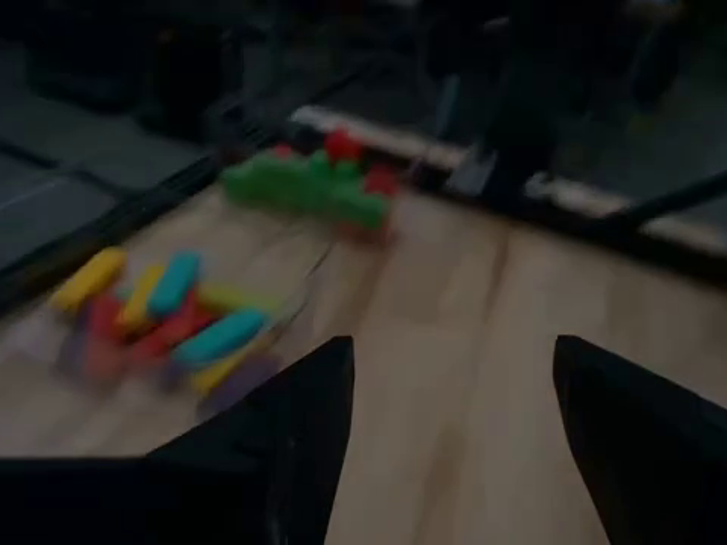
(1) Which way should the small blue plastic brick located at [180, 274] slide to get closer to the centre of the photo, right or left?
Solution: Right.
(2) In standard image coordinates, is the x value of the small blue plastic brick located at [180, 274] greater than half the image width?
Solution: No.
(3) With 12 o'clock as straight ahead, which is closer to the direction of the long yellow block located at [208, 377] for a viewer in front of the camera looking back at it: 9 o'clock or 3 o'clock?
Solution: 3 o'clock.
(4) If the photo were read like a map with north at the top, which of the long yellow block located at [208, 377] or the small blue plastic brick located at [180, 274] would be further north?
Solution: The small blue plastic brick.
